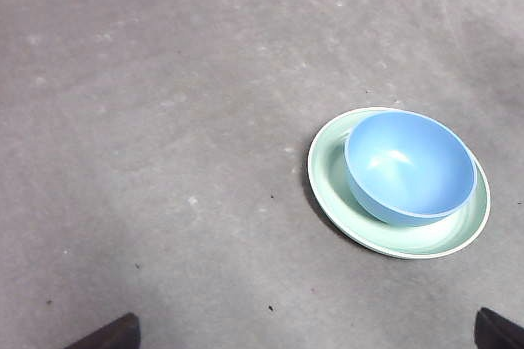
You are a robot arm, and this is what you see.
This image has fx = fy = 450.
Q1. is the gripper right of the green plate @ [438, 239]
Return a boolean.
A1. false

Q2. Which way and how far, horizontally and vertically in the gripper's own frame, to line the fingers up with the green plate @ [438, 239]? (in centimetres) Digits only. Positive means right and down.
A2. 13.3, 11.9

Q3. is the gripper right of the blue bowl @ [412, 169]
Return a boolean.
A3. false

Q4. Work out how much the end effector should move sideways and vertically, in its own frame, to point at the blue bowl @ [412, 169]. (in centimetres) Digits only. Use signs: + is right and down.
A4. 11.3, 5.9

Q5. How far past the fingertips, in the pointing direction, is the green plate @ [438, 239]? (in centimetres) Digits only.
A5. 33.0

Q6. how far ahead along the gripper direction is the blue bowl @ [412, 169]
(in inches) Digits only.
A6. 15.2

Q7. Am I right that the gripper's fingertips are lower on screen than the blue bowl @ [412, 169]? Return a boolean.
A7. true

